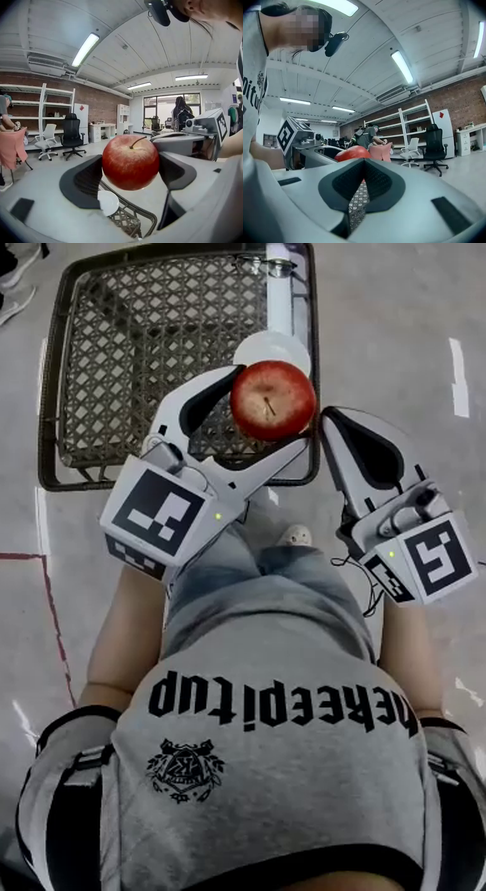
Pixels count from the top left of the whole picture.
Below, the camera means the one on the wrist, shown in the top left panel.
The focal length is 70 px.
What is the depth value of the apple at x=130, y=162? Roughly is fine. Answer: Around 6 centimeters.
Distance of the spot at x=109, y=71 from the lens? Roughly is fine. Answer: Around 220 centimeters.
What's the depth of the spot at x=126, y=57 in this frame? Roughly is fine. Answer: Around 153 centimeters.
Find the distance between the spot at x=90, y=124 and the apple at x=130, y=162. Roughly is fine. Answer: Around 294 centimeters.
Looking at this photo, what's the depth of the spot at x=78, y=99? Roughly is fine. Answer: Around 243 centimeters.
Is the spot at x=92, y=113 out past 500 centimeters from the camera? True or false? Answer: False.
